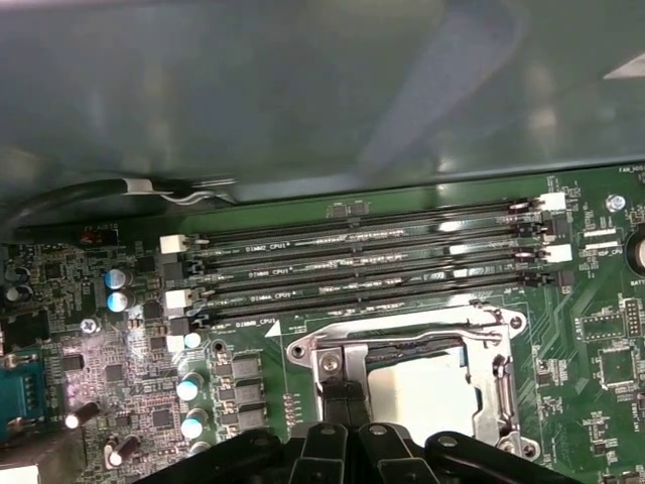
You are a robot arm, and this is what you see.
depth check: the memory slot markings located at (263, 273) vs point (447, 462), which is farther
The memory slot markings located at (263, 273)

Depth to point (593, 442), please. Don't use digits.
Seventeen centimetres

How much is the distance from point (593, 442) to the memory slot markings located at (263, 273)? Don't use digits.
Sixteen centimetres

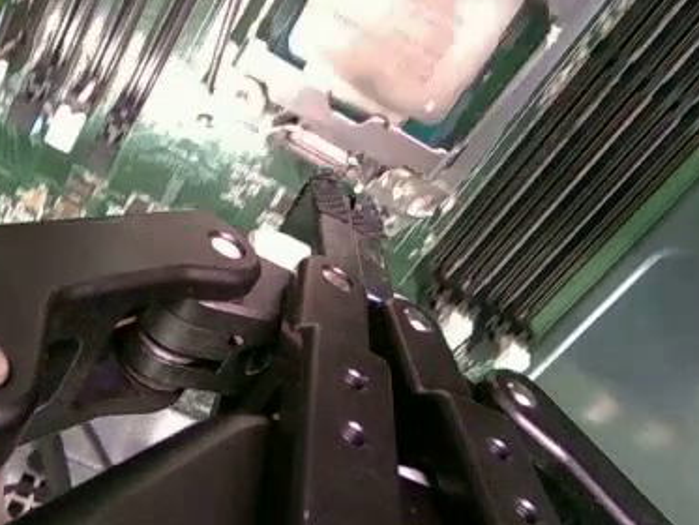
depth check: point (182, 270) vs point (29, 289), which is farther
Point (182, 270)

Depth to point (495, 310), please. Don't use digits.
Twenty-two centimetres

How much is the distance from point (34, 115) to point (201, 158)? Don't use digits.
Four centimetres

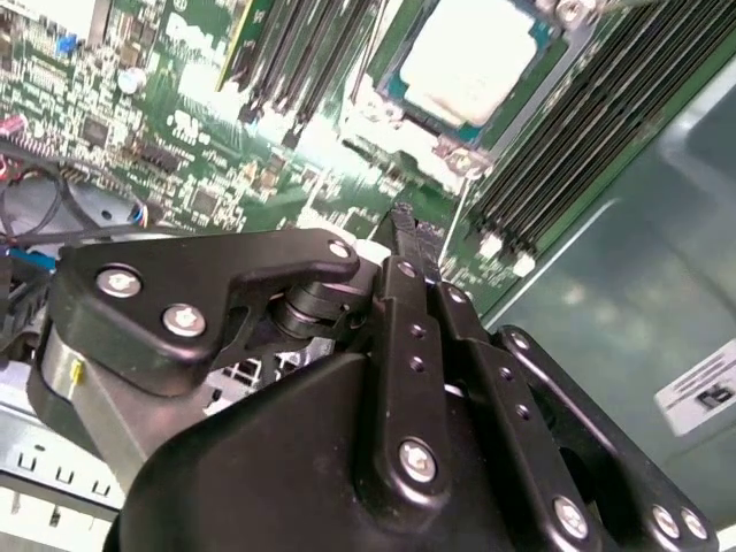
depth check: the cpu cover located at (454, 148) vs point (330, 469), which is farther
The cpu cover located at (454, 148)

Depth to point (39, 193), please. Don't use digits.
Twenty-four centimetres

How much is the distance from the cpu cover located at (454, 148) to point (478, 477)? Don't use digits.
Sixteen centimetres

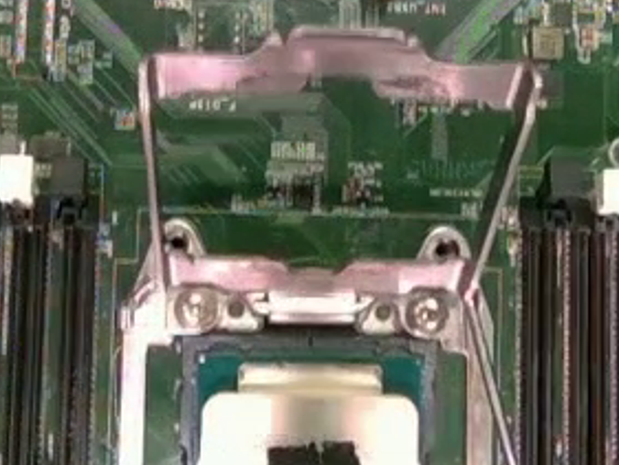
Depth to point (102, 373), please. Don't use digits.
Eighteen centimetres

How much is the distance from point (166, 217) to point (523, 430)? Don't use digits.
Eight centimetres

